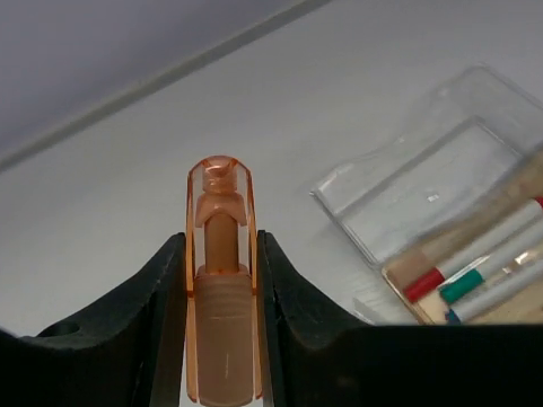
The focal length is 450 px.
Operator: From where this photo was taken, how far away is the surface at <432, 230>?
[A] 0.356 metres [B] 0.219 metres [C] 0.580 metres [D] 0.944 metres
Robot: A
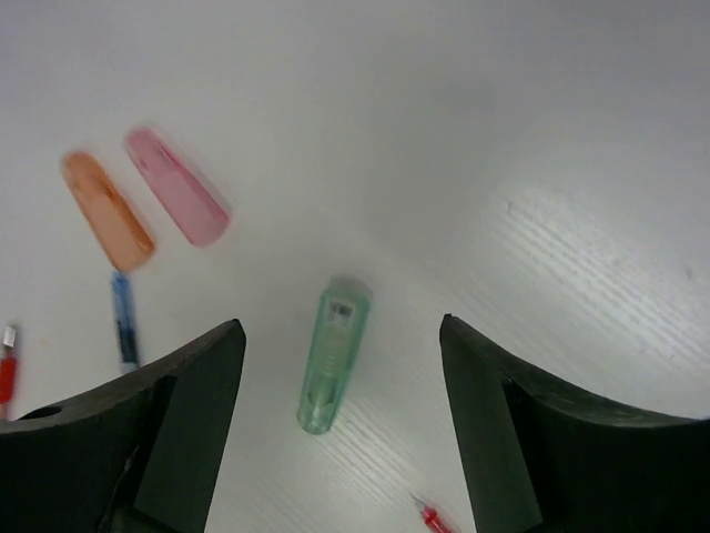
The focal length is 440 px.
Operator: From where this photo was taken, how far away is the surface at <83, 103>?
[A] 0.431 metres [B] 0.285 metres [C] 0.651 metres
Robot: B
